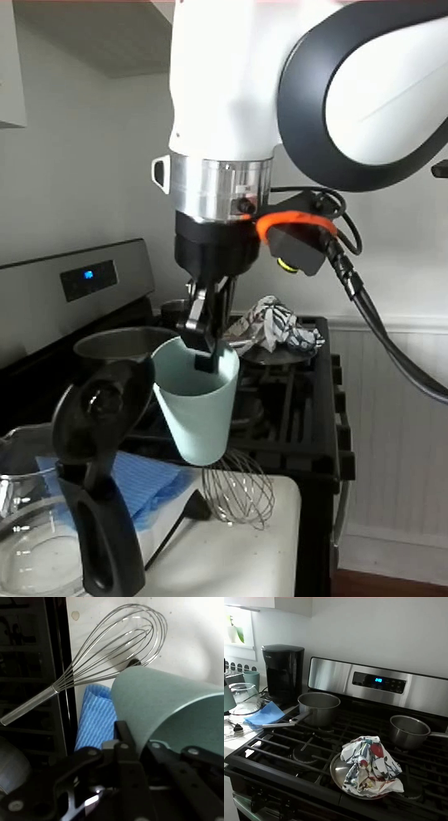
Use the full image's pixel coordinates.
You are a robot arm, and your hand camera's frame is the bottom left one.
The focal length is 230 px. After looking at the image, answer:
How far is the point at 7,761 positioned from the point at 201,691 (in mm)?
380

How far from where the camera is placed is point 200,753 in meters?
0.124

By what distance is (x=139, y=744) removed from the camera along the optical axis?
0.456ft

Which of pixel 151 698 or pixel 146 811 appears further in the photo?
pixel 151 698

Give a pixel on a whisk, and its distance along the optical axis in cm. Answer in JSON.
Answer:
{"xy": [115, 644], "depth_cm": 34.3}

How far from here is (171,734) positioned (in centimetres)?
22.1

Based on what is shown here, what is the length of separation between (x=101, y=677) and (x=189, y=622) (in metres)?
0.144

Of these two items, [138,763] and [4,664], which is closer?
[138,763]

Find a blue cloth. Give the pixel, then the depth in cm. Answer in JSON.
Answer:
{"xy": [97, 718], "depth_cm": 40.5}

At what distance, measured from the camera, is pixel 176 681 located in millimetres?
166

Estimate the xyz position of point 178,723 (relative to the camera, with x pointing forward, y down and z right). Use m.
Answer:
(0.217, 0.013, 0.060)

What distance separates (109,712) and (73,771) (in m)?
0.293

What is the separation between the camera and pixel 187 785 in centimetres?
9.2

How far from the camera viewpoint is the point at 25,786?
0.299 feet

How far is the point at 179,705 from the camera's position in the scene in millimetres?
131

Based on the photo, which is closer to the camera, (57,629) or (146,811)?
(146,811)

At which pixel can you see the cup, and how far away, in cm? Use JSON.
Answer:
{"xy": [150, 693], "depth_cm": 16.2}

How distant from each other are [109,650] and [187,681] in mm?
204

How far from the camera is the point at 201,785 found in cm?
9.2

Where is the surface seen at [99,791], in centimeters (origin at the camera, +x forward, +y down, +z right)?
(12.3, 4.5, -0.7)
